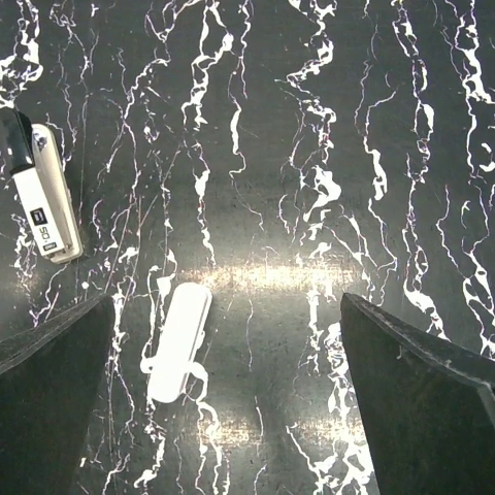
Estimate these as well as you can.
how long the stapler at (28, 143) in real life
(Unit: millimeters) Leave out the unit.
157
Give the depth of the stapler at (28, 143) relative to the camera. (Unit: millimeters) Leave out the unit.
385
